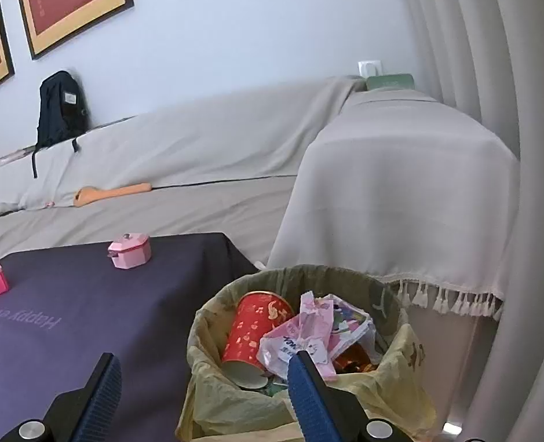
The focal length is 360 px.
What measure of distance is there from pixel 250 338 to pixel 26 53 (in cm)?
203.3

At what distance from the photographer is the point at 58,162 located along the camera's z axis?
54.62 inches

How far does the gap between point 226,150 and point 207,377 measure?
958mm

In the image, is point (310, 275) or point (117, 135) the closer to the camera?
point (310, 275)

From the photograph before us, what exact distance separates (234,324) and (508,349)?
37.2cm

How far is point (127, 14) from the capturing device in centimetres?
130.4

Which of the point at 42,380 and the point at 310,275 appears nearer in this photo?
the point at 42,380

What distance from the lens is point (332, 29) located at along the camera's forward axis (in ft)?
3.822

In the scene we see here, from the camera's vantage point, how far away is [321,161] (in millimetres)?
463

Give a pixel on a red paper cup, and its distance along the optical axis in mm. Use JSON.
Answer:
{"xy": [253, 328], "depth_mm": 342}

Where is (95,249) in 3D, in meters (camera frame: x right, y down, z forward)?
(-0.337, 0.049, 0.630)

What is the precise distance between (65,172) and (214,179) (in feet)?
2.433

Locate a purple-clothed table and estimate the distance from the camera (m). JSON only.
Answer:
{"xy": [65, 345], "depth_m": 0.324}

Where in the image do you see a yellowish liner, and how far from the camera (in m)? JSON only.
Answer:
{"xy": [204, 391], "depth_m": 0.267}

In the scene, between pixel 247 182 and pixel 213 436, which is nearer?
pixel 213 436

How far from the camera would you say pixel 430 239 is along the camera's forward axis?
1.489 feet

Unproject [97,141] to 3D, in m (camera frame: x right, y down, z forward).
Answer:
(-0.683, -0.342, 1.300)

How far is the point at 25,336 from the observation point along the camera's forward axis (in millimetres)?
348

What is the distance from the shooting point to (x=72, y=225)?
0.962 m

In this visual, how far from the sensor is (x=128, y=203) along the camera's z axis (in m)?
1.044
